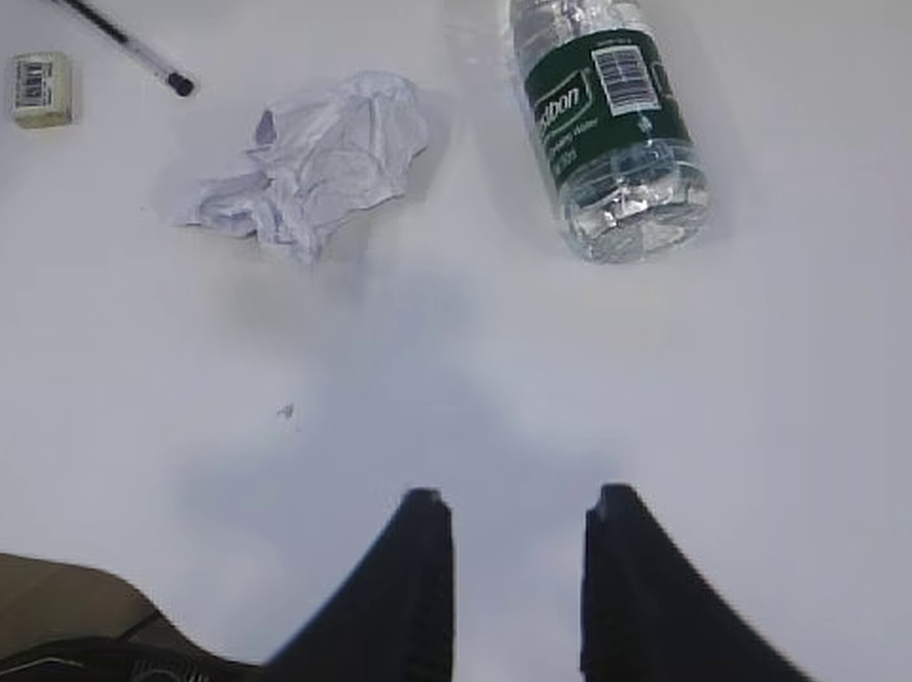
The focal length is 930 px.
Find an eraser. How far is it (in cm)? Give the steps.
Pixel: (38, 88)
Opposite edges: (41, 53), (41, 127)
Size in the image = 127 − 53 = 74 px
Actual size ≈ 3.4 cm
Depth = focal length × actual size ÷ size in the image = 930 × 3.4 ÷ 74 = 42.7 cm
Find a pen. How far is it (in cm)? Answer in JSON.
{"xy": [74, 0], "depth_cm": 44.7}
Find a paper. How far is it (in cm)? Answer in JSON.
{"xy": [315, 158], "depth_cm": 37.7}
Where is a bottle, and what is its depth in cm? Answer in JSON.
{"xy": [605, 91], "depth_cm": 38.0}
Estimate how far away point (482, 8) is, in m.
0.459
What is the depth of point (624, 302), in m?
0.413
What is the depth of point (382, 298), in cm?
40.9
